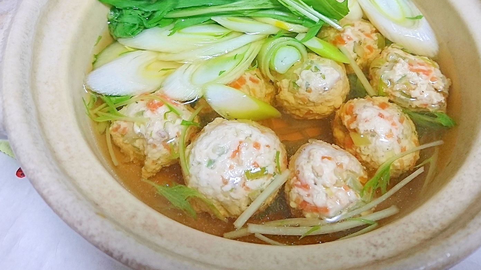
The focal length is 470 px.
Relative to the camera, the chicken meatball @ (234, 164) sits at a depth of 0.181 m.
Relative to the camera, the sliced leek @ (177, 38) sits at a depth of 0.229 m.
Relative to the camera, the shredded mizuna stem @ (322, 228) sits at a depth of 0.179 m.
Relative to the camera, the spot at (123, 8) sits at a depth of 0.224 m.
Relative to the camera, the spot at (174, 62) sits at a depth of 0.230 m.
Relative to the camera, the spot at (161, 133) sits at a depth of 0.196 m.
